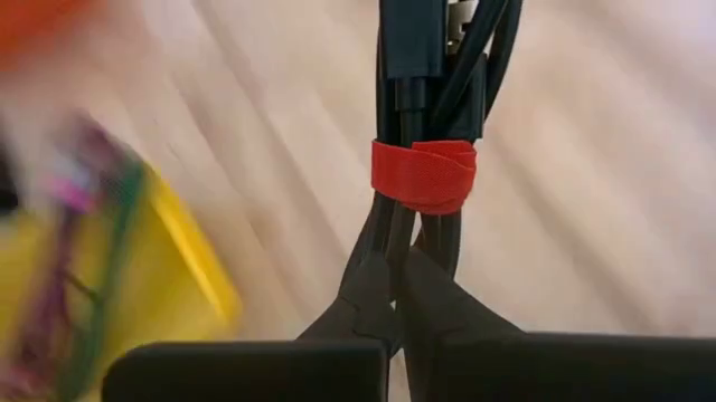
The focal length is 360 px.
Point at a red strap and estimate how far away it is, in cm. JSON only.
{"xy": [423, 176], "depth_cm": 10.0}
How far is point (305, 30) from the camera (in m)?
0.299
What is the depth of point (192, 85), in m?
0.299
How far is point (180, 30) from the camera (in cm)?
31.3
